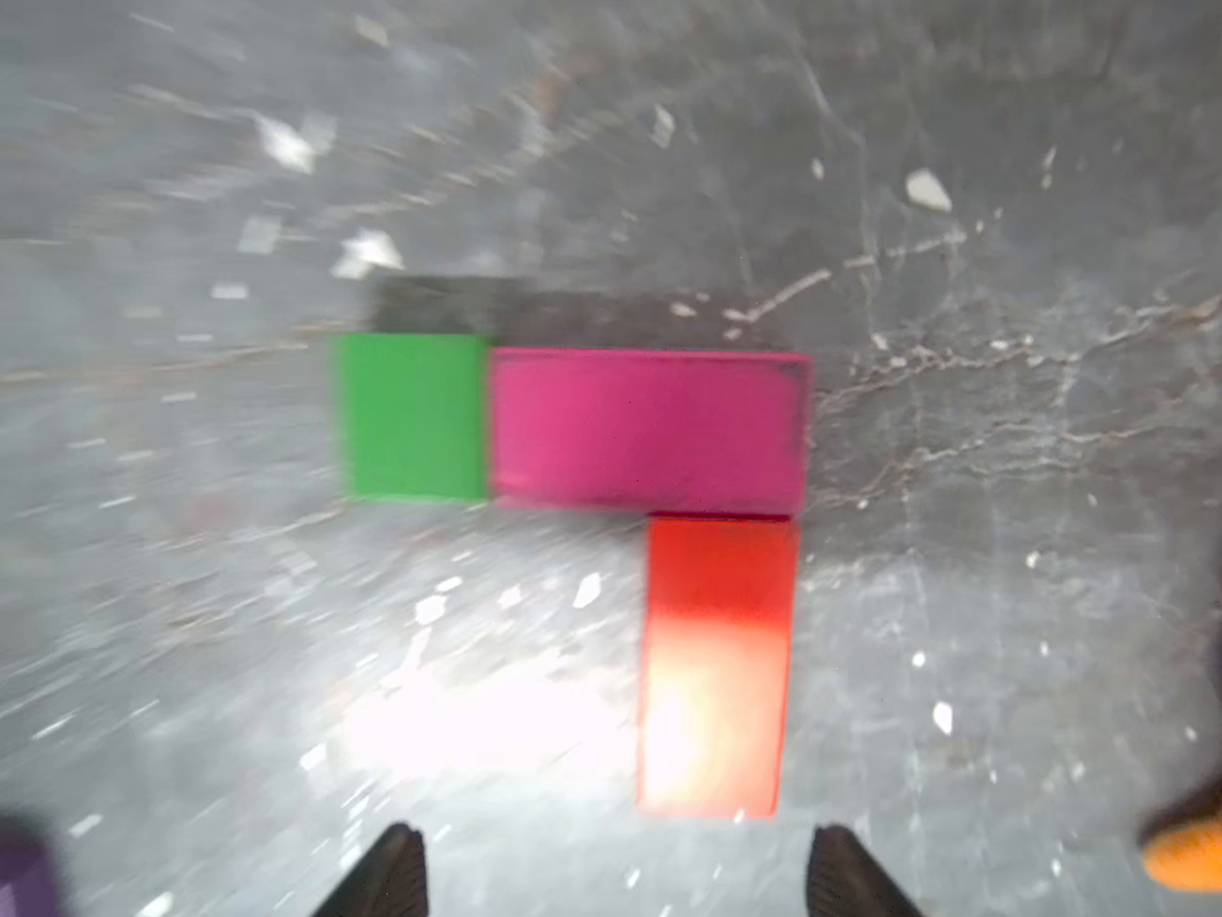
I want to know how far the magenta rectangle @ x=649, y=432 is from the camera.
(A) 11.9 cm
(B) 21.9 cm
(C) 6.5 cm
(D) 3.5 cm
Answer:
A
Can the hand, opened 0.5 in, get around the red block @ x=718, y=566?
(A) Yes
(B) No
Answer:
B
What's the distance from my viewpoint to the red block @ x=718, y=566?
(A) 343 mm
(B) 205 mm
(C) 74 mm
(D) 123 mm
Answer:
D
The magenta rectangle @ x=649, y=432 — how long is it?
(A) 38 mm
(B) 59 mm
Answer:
B
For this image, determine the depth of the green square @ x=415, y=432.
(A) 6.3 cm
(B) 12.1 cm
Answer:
B
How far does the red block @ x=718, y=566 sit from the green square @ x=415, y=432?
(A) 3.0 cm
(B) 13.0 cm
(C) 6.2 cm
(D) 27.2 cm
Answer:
C
